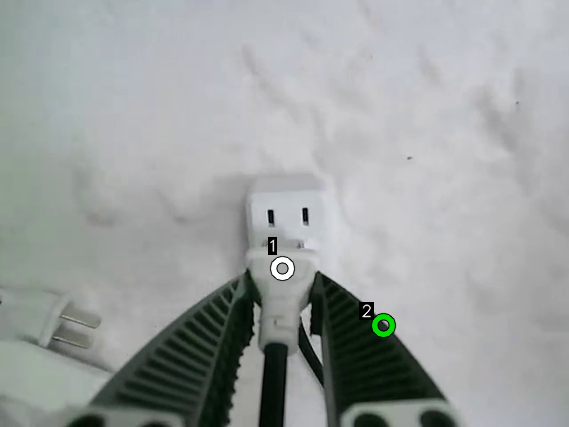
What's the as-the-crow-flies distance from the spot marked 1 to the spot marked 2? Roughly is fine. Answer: 3cm
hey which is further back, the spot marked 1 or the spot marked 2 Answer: The spot marked 1
